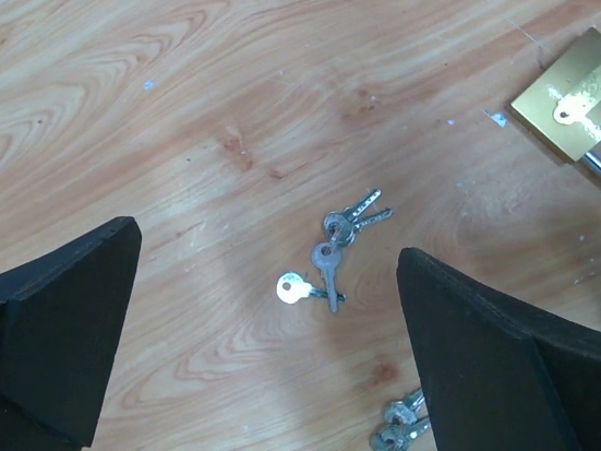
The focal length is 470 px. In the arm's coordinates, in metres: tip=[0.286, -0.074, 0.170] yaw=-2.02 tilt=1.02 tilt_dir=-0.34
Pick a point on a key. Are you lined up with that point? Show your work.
Key: at (325, 254)
Where the gripper would land if it went straight down: (303, 257)
Gap right in the image ~ 0.014 m
Gap up in the image ~ 0.002 m
Image right, in the arm's axes = (cos(yaw), sin(yaw)) = (cos(-2.02), sin(-2.02)) = (-0.434, -0.901)
Image up, in the arm's axes = (-sin(yaw), cos(yaw)) = (0.901, -0.434)
Move = gap right * image right + gap up * image up = 0.014 * (-0.434, -0.901) + 0.002 * (0.901, -0.434) = (-0.004, -0.013) m
Goal = tip + move = (0.286, -0.074) + (-0.004, -0.013) = (0.282, -0.087) m
Length of the move = sqrt((-0.004)**2 + (-0.013)**2) = 0.014 m
Lined up (within 0.02 m)? 0.014 < 0.02, so yes
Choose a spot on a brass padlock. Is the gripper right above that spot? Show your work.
Brass padlock: at (595, 85)
Where the gripper would land if it went straight down: (303, 257)
Gap right in the image ~ 0.170 m
Gap up in the image ~ 0.101 m
Image right, in the arm's axes = (cos(yaw), sin(yaw)) = (cos(-2.02), sin(-2.02)) = (-0.434, -0.901)
Image up, in the arm's axes = (-sin(yaw), cos(yaw)) = (0.901, -0.434)
Move = gap right * image right + gap up * image up = 0.170 * (-0.434, -0.901) + 0.101 * (0.901, -0.434) = (0.017, -0.197) m
Goal = tip + move = (0.286, -0.074) + (0.017, -0.197) = (0.303, -0.271) m
Length of the move = sqrt(0.017**2 + (-0.197)**2) = 0.198 m
Lined up (within 0.02 m)? 0.198 >= 0.02, so no
